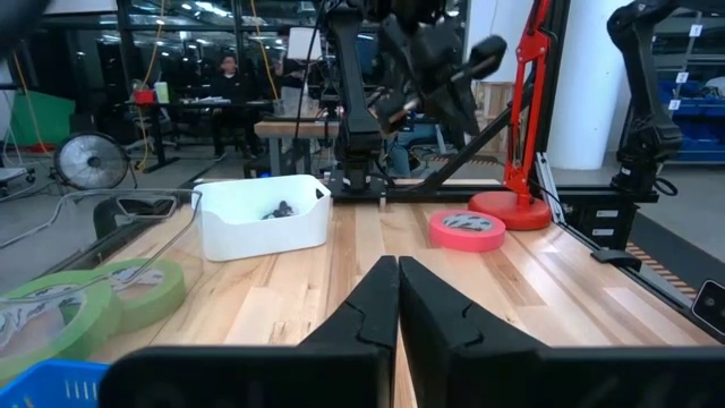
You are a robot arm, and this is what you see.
what depth is the point at (654, 329) at
Use cm. Roughly is fine.
Answer:
Roughly 38 cm.
What depth would a depth sensor at the camera report for the point at (307, 206) (cm)? Roughly is fine.
Answer:
Approximately 64 cm.
What's the z-distance of the point at (235, 65) from the camera (cm)? Roughly is fine.
Answer:
Roughly 422 cm from the viewpoint.
Please tell me whether the point at (186, 18) or the point at (80, 139) is farther from the camera.
Answer:
Farther: the point at (186, 18)
What's the range from the camera to the point at (299, 227) (cm)? Roughly is fine.
Answer:
Maybe 54 cm.
